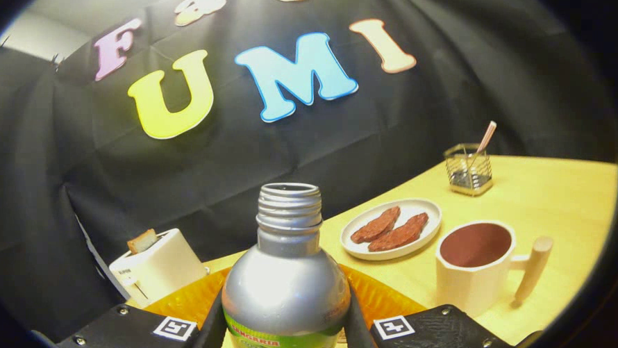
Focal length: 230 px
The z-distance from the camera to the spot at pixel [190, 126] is 60.9 cm.
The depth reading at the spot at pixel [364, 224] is 46.7 cm.
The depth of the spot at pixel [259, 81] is 65.0 cm.
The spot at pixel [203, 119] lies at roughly 61.7 cm from the camera.
